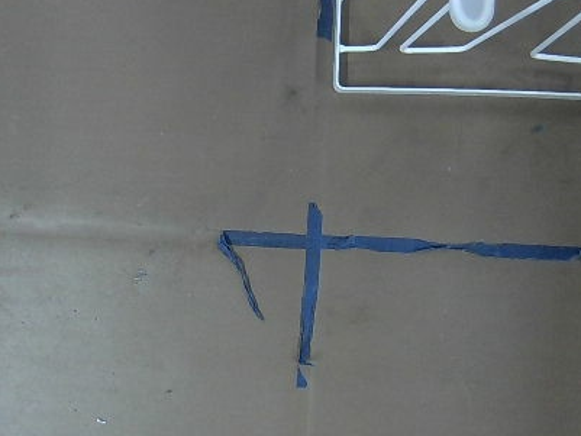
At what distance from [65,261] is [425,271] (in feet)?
0.807

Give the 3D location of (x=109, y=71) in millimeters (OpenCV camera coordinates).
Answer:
(-121, -98, 450)

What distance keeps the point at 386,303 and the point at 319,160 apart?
0.354 ft

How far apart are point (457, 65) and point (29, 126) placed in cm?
28.8

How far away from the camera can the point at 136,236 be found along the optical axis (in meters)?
0.455

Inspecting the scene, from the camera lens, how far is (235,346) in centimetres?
46.1

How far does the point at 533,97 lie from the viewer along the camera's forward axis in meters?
0.466

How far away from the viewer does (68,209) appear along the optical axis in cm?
45.2

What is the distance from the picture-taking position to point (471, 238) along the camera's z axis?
1.532 ft

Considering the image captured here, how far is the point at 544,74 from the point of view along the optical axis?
1.526ft

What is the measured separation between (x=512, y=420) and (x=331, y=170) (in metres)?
0.214

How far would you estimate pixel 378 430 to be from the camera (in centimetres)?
46.8

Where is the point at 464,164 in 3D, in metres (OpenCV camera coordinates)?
(0.115, -0.035, 0.465)

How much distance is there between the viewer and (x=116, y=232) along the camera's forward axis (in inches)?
17.87

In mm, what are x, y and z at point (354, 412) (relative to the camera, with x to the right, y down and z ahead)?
(44, 135, 466)

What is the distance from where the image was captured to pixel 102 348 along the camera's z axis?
0.456 meters

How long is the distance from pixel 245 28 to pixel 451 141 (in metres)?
0.156

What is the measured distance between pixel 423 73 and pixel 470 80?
0.101ft
